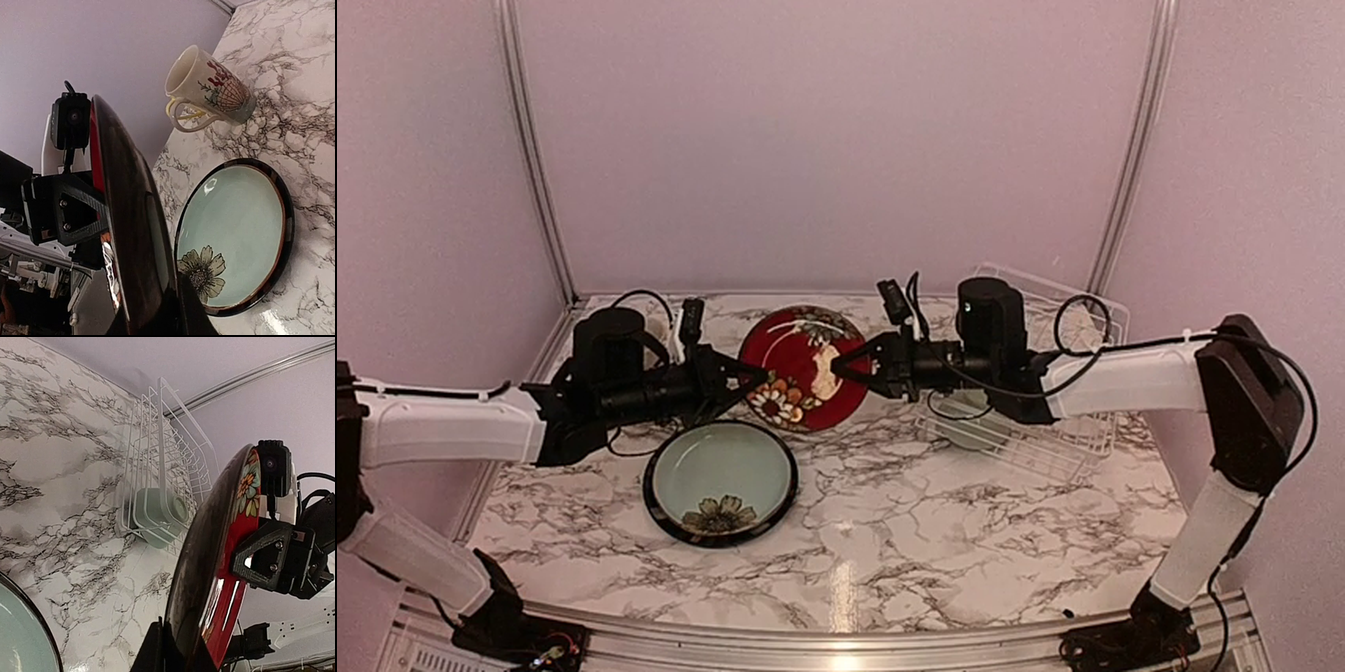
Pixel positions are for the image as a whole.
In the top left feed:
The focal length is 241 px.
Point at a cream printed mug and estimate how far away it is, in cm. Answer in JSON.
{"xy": [209, 86], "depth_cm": 33.8}
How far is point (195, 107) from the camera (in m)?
0.381
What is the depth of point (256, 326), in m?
0.224
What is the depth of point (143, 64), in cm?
63.4
